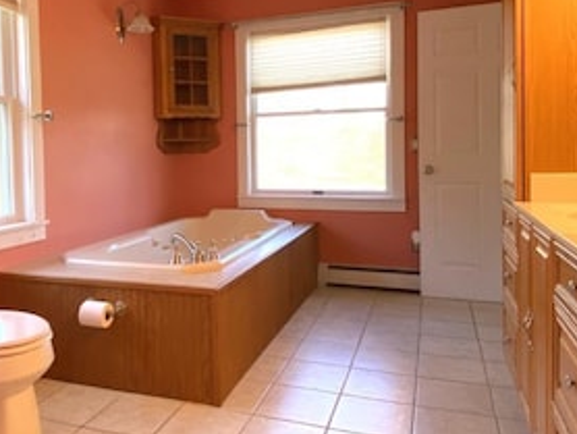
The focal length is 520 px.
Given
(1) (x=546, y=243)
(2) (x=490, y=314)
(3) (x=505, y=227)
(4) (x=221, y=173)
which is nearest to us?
(1) (x=546, y=243)

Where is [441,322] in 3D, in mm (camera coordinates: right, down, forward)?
(866, 603, 3300)

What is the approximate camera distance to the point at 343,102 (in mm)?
3940

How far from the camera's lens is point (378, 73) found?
383cm

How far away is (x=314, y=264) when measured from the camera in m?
3.95

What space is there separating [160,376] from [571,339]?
1556 mm

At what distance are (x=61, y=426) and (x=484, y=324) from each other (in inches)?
93.5

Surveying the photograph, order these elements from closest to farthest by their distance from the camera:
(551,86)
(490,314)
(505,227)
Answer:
1. (551,86)
2. (505,227)
3. (490,314)

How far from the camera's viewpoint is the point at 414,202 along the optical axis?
12.8 feet

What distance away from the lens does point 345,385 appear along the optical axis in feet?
8.03

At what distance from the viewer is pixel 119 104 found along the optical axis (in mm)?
3350

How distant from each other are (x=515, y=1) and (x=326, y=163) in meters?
2.08

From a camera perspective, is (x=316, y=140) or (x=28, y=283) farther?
(x=316, y=140)

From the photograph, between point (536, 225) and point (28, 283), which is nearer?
point (536, 225)

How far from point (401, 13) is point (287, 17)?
823 millimetres

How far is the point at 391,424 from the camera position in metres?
2.14

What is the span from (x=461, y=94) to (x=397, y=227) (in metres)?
1.03

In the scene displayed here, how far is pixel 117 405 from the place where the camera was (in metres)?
2.18

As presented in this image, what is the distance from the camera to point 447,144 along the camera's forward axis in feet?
12.0

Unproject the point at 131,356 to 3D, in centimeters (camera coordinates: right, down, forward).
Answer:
(-71, 60, 228)

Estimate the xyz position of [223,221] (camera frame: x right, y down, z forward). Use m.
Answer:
(-0.54, 0.01, 4.01)

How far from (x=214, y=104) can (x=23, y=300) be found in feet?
7.20

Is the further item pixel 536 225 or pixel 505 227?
pixel 505 227
